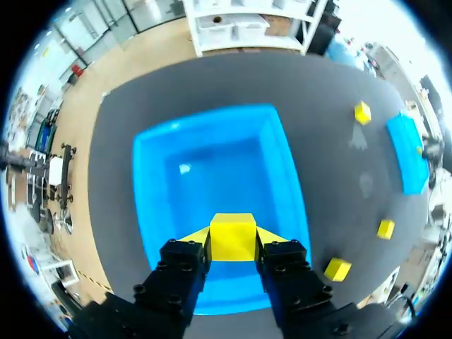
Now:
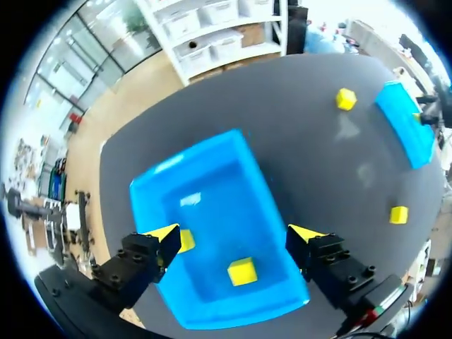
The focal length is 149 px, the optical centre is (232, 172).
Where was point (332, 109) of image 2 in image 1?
[348, 118]
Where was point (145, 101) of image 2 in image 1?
[152, 63]
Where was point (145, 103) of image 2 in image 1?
[152, 65]
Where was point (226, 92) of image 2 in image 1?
[253, 70]
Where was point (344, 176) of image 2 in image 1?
[345, 181]
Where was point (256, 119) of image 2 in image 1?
[278, 104]
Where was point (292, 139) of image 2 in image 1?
[308, 132]
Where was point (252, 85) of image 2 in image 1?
[279, 72]
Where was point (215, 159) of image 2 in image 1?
[236, 130]
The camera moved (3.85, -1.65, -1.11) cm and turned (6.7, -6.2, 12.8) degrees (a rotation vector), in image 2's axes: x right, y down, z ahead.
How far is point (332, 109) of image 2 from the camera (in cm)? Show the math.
In image 1: (348, 118)
Lens distortion: too large to triangulate
Depth by eye ≈ 23.5 cm
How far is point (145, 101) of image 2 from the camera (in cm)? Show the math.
In image 1: (152, 63)
Lens distortion: too large to triangulate
Depth by eye ≈ 143.3 cm
